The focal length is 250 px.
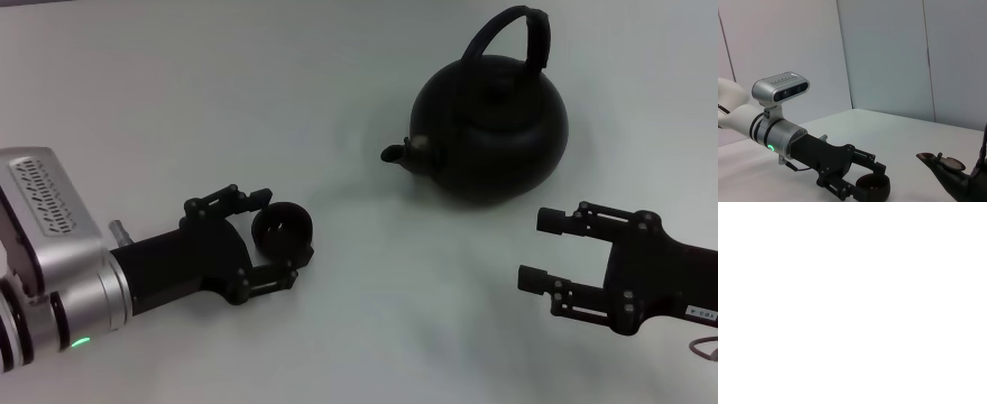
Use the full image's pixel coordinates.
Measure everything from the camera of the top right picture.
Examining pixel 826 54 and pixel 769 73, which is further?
pixel 826 54

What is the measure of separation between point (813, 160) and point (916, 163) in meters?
0.206

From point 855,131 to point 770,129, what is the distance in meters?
0.348

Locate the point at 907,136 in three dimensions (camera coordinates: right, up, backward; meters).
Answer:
(0.128, -0.085, -0.627)

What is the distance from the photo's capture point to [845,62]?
985 millimetres

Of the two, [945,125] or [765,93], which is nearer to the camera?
[765,93]

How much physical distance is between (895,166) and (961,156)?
0.412 ft

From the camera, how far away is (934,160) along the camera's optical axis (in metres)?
0.282

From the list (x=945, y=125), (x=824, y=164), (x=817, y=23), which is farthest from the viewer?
(x=817, y=23)

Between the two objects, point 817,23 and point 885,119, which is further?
point 817,23

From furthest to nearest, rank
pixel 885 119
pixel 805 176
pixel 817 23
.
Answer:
pixel 817 23 → pixel 885 119 → pixel 805 176

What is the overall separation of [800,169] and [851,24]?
0.572 metres

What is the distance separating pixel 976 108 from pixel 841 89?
1.693 ft

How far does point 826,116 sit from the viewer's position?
3.156 feet

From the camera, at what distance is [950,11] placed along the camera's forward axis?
0.602 metres

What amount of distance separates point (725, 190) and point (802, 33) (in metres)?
0.569

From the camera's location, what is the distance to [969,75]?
0.603m

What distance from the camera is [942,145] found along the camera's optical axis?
1.790ft

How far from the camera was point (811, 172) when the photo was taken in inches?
19.72

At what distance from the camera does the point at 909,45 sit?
73.0 cm

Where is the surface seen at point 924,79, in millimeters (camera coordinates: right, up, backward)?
(194, 63, -720)

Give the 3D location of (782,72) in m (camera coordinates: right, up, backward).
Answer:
(-0.244, 0.099, -0.856)

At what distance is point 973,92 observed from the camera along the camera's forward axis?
60.6 centimetres
